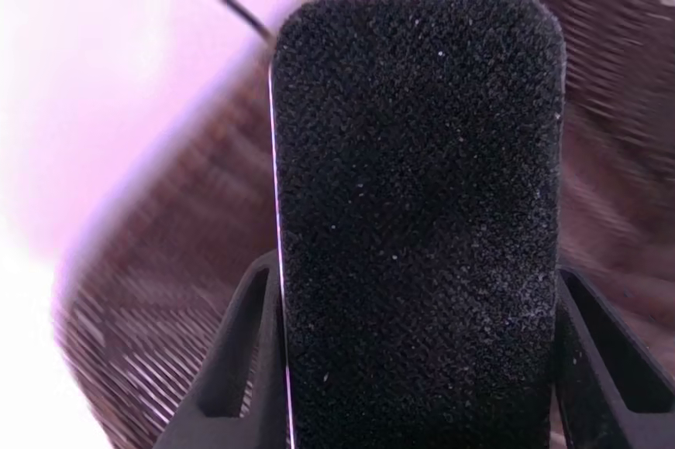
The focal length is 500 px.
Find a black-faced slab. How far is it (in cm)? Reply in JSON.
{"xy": [420, 233], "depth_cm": 9.7}
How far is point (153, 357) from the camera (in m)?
0.264
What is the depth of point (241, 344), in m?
0.104
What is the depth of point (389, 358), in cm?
10.2
